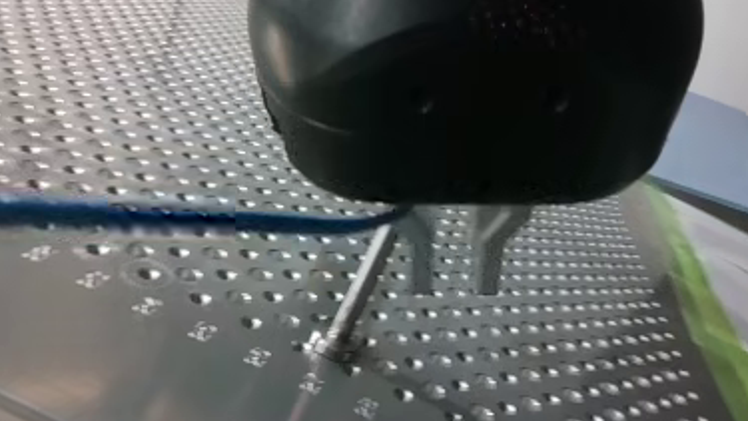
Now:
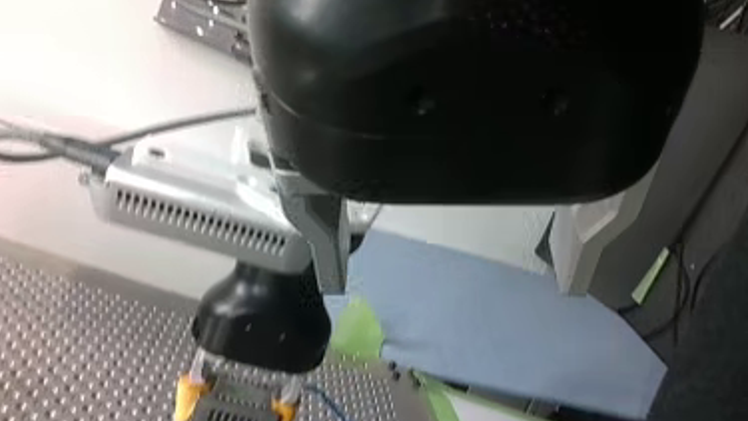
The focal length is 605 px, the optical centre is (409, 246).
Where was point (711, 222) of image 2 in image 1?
out of view
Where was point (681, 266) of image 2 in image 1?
out of view
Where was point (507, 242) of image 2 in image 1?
out of view
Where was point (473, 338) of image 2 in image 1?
[695, 156]
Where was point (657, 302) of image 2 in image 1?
out of view
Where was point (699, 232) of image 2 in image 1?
out of view
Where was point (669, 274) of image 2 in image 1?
out of view
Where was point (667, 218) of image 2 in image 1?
out of view
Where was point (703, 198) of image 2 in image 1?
out of view
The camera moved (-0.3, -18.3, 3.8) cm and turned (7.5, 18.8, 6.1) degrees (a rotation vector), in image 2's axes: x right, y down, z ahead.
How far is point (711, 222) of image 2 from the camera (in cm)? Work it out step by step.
In image 1: out of view, so can't triangulate
Depth by eye: about 116.4 cm
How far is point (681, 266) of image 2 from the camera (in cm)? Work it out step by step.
In image 1: out of view, so can't triangulate
Depth by eye: about 120.1 cm
